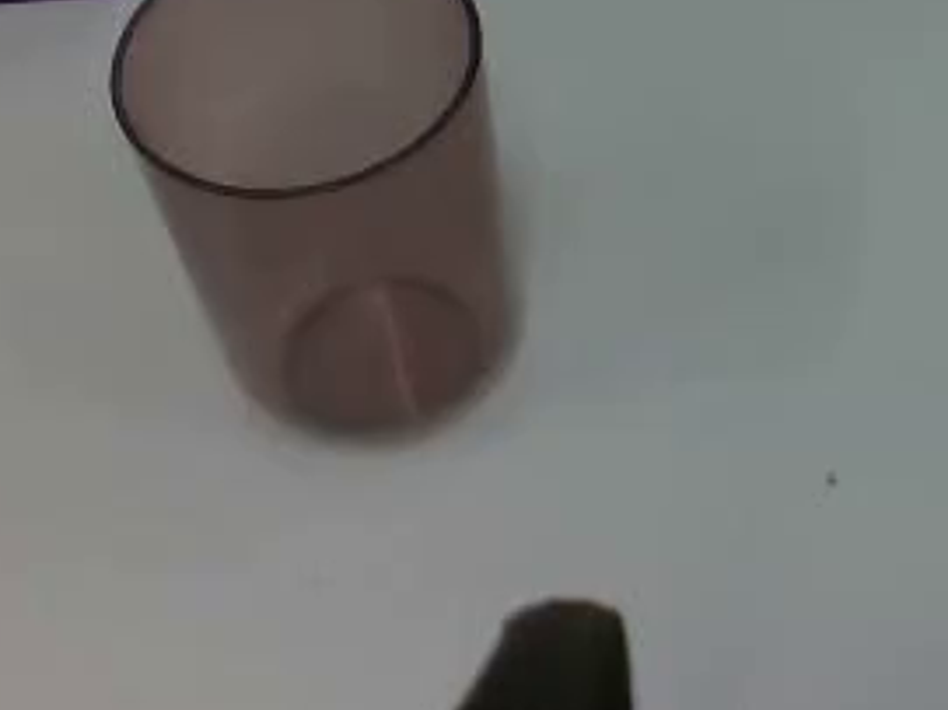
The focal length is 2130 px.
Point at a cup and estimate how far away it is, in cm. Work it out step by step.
Position in the image: (295, 78)
Endpoints: (155, 198), (496, 161)
Apparent span = √((496 − 155)² + (198 − 161)²) = 343 px
Real span ≈ 6.5 cm
Depth = focal length × real span ÷ apparent span = 2130 × 6.5 ÷ 343 = 40.4 cm
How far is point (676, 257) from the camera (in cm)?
48.5
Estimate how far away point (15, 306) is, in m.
0.483
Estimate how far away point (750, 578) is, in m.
0.431
